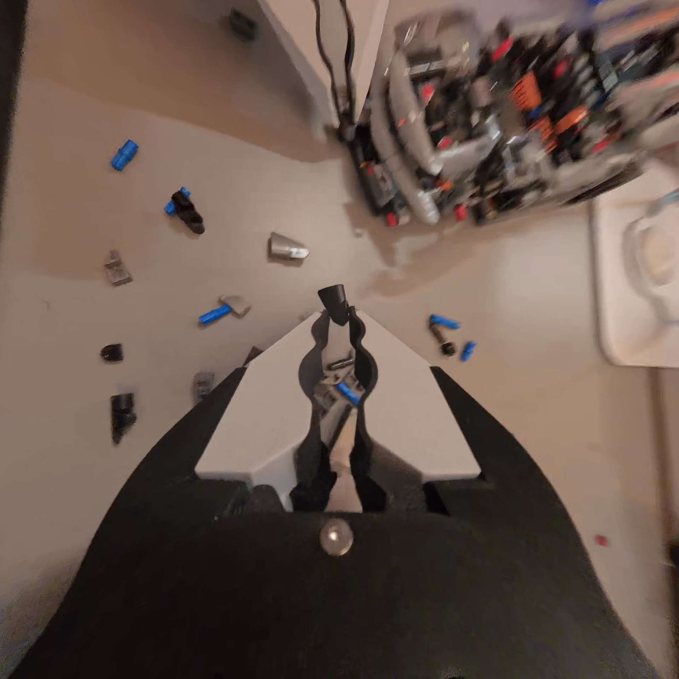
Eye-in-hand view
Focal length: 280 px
(1) Please report the distance between the lens and the spot at pixel [375, 163].
Solution: I'd say 184 millimetres.
(2) camera to the spot at pixel [476, 120] distance pls
Solution: Approximately 183 millimetres.
(3) Need depth of the spot at pixel [485, 372] from the camera.
Solution: 217 millimetres from the camera.
(4) Estimate the camera's range to the spot at pixel [97, 514].
Solution: Looks like 129 millimetres.
(5) depth from camera for the spot at pixel [532, 116]
Solution: It's 205 millimetres away.
(6) Estimate depth: the spot at pixel [248, 215].
Solution: Approximately 165 millimetres.
